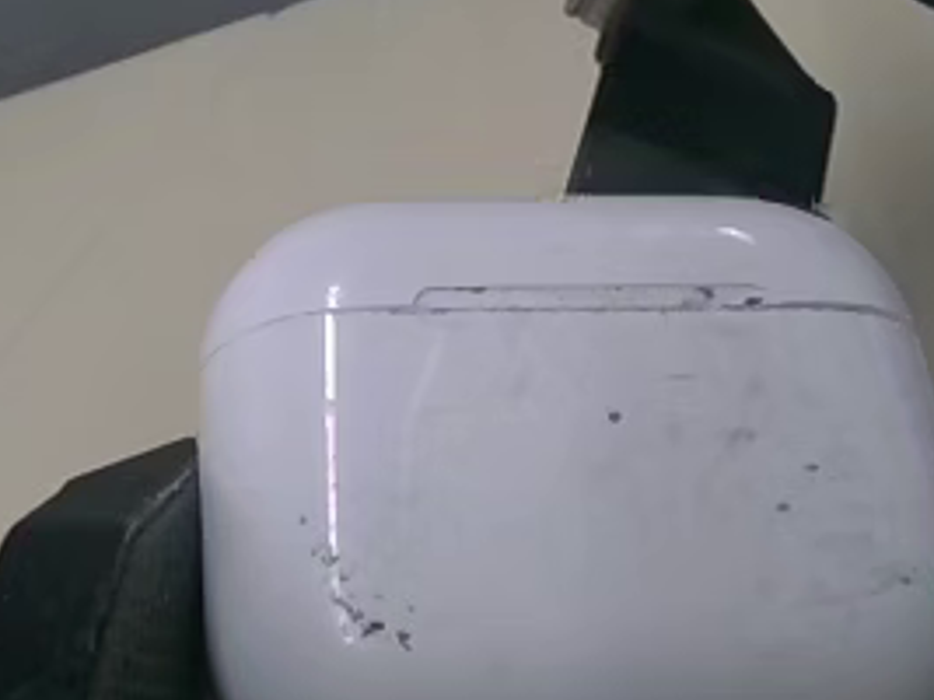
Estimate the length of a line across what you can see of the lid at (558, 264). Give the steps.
Physical size ≈ 4.5 cm
Edges: (232, 281), (864, 249)
Size in the image = √((864 - 232)² + (281 - 249)²) = 633 px
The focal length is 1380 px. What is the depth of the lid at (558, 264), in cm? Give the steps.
Depth = focal length · physical size / size in the image = 1380 · 4.5 / 633 = 9.8 cm
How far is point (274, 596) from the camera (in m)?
0.082
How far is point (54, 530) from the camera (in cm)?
8.0
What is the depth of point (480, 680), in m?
0.080
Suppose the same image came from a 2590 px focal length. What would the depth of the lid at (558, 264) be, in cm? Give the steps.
Depth = focal length · physical size / size in the image = 2590 · 4.5 / 633 = 18.4 cm
